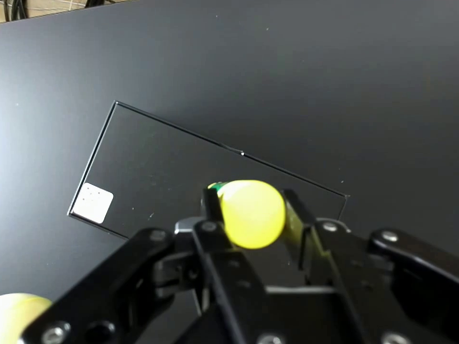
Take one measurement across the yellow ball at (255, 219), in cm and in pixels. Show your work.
True size ≈ 3.0 cm
Opposite edges: (247, 180), (261, 247)
Apparent size = √((261 − 247)² + (247 − 180)²) = 68 px
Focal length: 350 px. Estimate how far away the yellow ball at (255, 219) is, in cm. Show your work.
Distance = focal length × true size / apparent size = 350 × 3.0 / 68 = 15.4 cm
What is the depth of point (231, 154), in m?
0.273
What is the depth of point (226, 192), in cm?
16.1
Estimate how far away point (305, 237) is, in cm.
13.4
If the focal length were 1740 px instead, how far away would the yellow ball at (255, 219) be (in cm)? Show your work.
Distance = focal length × true size / apparent size = 1740 × 3.0 / 68 = 76.8 cm
